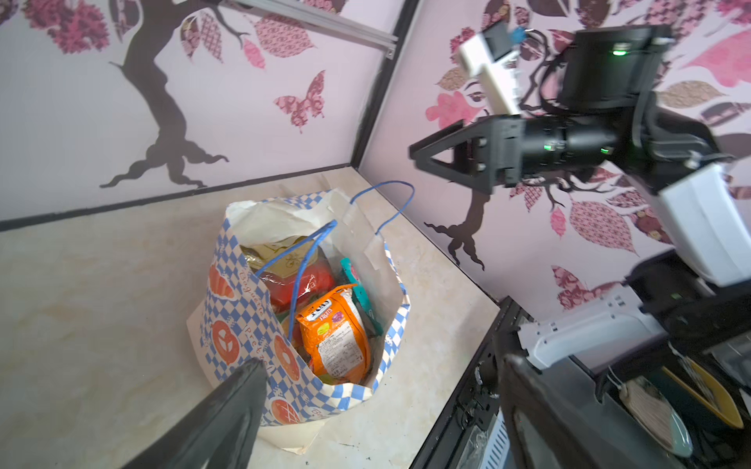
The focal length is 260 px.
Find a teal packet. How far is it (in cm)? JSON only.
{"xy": [363, 301], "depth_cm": 43.8}
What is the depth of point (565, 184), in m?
0.664
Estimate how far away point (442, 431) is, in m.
0.488
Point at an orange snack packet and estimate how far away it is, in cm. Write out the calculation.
Location: (335, 337)
Endpoints: (303, 344), (365, 331)
Span in pixels = √((365 - 303)² + (344 - 331)²) = 63 px
Physical span ≈ 8.4 cm
Depth = focal length · physical span / span in pixels = 260 · 8.4 / 63 = 34.7 cm
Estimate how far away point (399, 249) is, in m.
0.791
